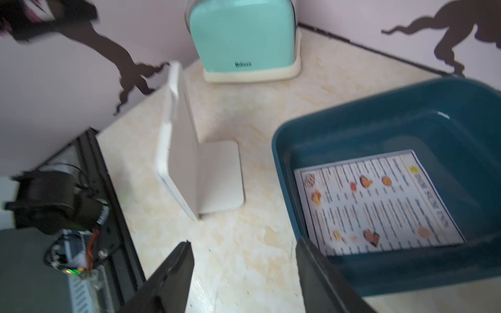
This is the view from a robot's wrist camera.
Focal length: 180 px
Using clock directions with 12 straight ahead, is the dark teal plastic tub at (439,118) nearer 9 o'clock or 3 o'clock for someone in front of the camera facing it?

9 o'clock

Facing the same way as the lens, would the white printed paper menu be off to your left or right?

right

In a sideways sweep starting at the far left edge of the camera view, does the gripper line up with the white printed paper menu after or before its current spot?

after

